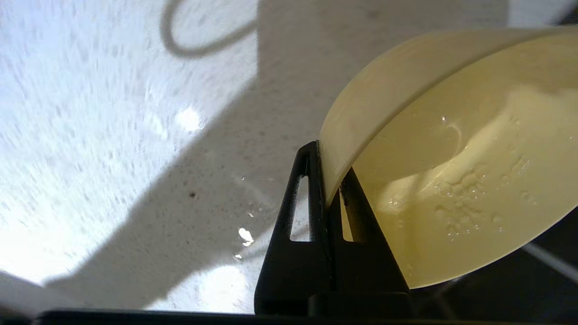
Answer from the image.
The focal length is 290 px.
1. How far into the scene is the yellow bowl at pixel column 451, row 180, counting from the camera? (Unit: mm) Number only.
161
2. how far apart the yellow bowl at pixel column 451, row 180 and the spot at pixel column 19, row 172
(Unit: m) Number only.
0.288
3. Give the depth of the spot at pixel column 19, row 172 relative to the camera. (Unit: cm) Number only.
20.9
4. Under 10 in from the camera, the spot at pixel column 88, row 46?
Yes
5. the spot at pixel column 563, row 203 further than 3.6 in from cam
Yes
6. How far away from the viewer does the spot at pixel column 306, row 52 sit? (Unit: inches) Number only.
7.7
